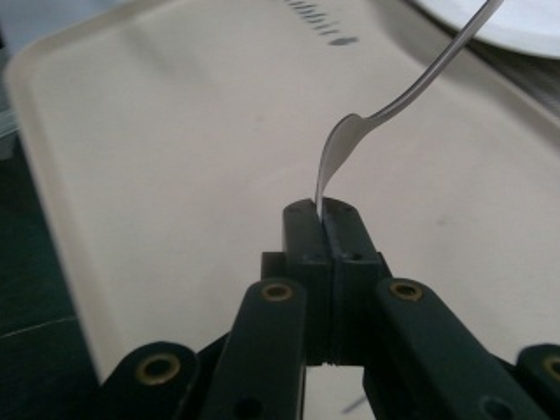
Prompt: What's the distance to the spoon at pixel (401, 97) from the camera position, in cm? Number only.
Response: 23.1

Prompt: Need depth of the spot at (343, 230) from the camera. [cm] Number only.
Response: 9.2

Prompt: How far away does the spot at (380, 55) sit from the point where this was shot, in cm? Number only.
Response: 26.0

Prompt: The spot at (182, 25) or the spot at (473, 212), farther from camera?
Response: spot at (182, 25)

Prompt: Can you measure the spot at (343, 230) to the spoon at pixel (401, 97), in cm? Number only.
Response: 16.8

